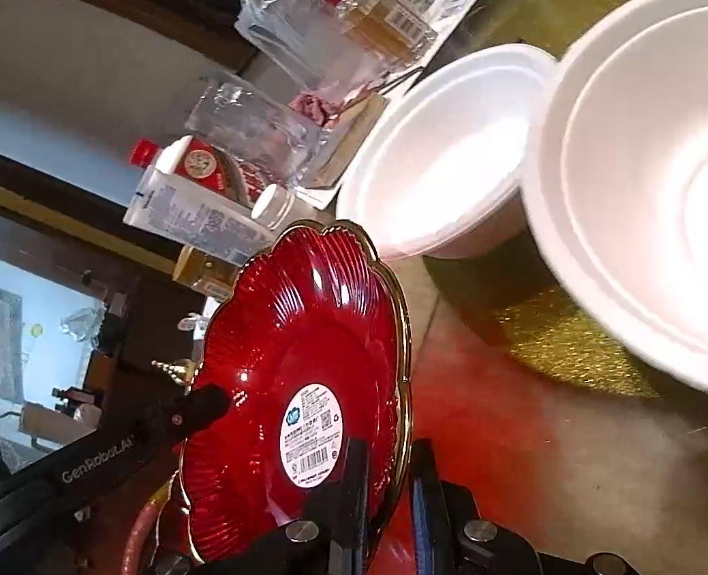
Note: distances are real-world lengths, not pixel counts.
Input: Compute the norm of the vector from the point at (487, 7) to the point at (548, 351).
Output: 0.352 metres
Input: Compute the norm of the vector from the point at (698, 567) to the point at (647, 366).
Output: 0.078 metres
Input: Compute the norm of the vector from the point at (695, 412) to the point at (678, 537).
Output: 0.047 metres
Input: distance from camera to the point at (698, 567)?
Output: 0.083 metres
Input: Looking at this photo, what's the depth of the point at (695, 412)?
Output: 0.111 metres
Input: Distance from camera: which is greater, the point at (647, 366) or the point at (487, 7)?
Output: The point at (487, 7)
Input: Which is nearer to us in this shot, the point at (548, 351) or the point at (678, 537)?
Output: The point at (678, 537)
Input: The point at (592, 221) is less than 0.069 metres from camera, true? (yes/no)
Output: No
